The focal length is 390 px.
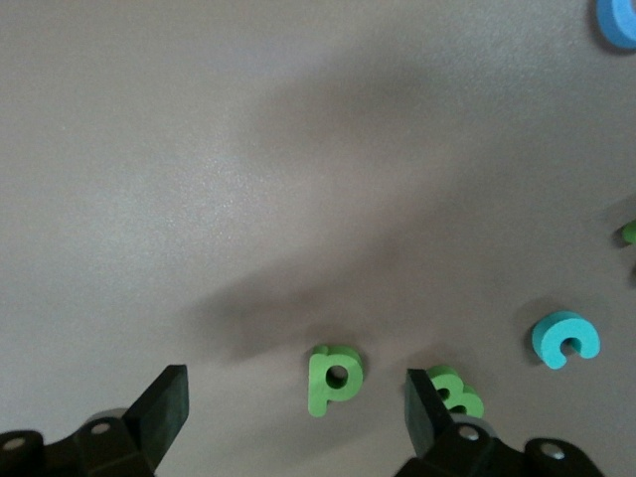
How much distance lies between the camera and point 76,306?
0.174m

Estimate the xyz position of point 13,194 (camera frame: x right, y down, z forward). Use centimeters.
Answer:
(-13.1, -2.1, 16.3)

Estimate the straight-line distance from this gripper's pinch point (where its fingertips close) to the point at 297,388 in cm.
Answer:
1.7

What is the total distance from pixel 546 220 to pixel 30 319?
233 mm

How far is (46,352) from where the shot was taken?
0.587ft

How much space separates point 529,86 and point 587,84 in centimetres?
2.3

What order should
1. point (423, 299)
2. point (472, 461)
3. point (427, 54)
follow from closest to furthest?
1. point (472, 461)
2. point (427, 54)
3. point (423, 299)

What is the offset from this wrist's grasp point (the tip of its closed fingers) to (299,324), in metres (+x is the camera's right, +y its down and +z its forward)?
(0.001, -0.026, 0.009)

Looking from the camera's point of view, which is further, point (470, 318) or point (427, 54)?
point (470, 318)

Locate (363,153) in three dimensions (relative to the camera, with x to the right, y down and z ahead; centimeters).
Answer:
(1.7, -3.6, 15.6)

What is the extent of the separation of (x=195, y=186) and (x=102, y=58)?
0.198 ft

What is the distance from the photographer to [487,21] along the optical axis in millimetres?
145

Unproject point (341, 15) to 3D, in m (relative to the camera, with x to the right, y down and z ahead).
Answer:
(0.008, -0.086, 0.145)

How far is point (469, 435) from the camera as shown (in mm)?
103

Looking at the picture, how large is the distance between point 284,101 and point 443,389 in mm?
144

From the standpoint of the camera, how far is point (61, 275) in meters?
0.171

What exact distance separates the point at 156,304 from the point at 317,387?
8.1 centimetres

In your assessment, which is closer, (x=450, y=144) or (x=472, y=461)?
(x=472, y=461)

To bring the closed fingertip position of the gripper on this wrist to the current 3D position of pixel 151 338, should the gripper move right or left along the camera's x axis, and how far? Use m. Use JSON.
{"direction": "left", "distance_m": 0.068}

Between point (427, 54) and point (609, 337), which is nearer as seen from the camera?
point (427, 54)

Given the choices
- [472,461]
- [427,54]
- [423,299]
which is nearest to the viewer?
[472,461]

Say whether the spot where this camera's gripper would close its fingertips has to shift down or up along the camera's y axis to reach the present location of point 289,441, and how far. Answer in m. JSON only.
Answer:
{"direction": "down", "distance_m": 0.035}

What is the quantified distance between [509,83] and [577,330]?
0.349ft

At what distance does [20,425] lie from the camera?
0.617 ft

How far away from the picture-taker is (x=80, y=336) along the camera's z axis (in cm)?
17.7

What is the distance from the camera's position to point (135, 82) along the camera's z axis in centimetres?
15.2

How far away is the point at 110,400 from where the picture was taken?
18.4 centimetres
